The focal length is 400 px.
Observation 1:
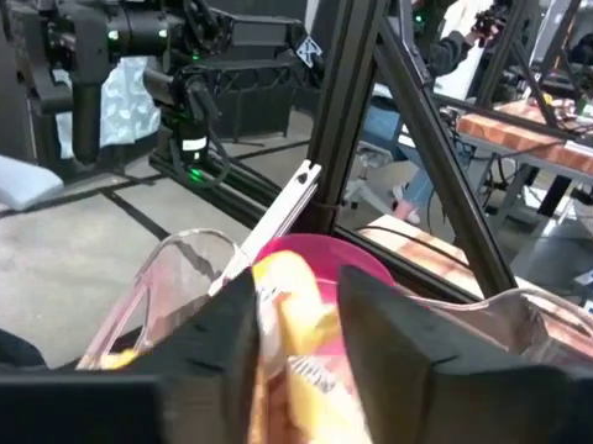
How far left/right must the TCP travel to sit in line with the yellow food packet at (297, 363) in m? Left: 0.004 meters
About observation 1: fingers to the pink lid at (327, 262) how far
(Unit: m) Around 0.282 meters
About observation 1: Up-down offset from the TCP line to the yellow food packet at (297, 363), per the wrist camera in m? Down: 0.013 meters
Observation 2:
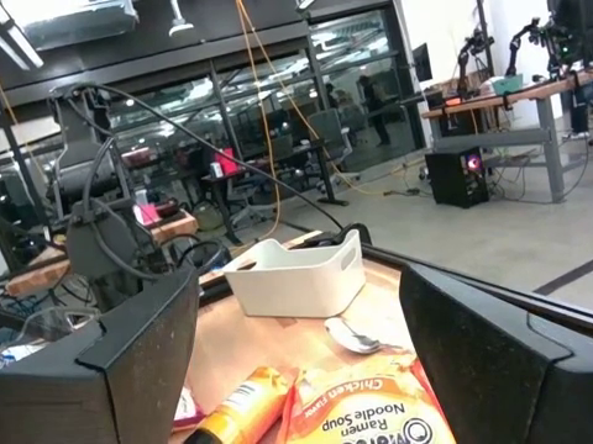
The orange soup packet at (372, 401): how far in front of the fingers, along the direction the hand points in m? Around 0.152 meters
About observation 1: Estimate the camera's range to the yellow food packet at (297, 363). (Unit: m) Around 0.100 meters
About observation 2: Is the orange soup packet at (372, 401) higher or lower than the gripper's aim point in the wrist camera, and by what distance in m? Down: 0.193 meters
